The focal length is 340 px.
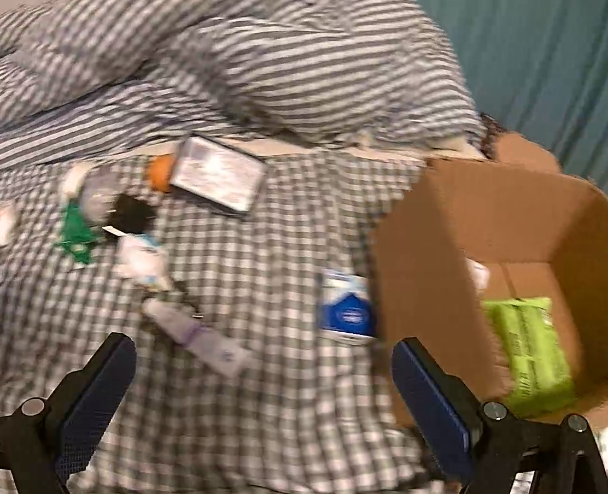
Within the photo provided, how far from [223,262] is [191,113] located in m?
0.298

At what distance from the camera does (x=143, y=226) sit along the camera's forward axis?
0.375 m

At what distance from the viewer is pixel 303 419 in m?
0.277

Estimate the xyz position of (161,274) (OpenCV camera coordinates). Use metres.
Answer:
(-0.145, 0.029, 0.320)

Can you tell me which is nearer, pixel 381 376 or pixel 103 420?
pixel 103 420

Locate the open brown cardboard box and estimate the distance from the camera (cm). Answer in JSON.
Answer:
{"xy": [430, 260], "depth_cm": 25.8}

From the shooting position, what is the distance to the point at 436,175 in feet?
1.026

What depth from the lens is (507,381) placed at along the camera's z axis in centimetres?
16.2

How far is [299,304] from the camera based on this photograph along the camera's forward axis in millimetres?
351

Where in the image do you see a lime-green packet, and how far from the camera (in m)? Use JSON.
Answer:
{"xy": [531, 358], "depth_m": 0.281}

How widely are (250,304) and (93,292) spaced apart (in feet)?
0.593

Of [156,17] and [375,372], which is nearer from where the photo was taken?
[375,372]

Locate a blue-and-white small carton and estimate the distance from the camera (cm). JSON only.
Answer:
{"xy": [345, 309], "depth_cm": 32.9}

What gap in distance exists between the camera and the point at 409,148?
568 mm

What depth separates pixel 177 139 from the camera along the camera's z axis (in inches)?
20.99

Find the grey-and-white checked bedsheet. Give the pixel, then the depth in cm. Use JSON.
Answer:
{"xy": [266, 424], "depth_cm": 26.4}

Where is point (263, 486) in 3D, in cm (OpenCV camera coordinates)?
(-2.7, 19.0, 21.7)

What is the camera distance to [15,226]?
0.336 m

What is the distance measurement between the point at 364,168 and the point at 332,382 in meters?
0.324

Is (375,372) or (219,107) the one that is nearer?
(375,372)

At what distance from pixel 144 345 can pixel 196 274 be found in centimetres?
10.0
